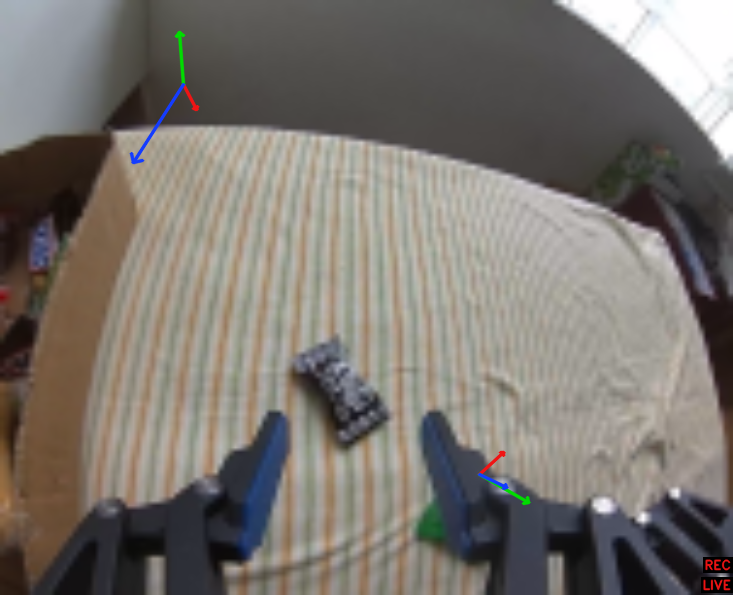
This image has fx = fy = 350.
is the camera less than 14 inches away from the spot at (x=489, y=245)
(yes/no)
yes

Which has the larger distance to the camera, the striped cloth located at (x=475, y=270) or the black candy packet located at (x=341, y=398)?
the striped cloth

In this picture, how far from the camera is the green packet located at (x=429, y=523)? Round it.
about 5 inches

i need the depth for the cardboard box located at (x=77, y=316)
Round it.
about 4 inches

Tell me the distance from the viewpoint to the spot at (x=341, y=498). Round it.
about 5 inches

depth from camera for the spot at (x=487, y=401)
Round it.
about 7 inches

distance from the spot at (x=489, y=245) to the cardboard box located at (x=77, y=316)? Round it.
about 10 inches

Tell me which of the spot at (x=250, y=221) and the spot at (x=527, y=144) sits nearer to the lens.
the spot at (x=250, y=221)

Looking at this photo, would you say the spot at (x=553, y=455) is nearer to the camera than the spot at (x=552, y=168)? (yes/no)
yes

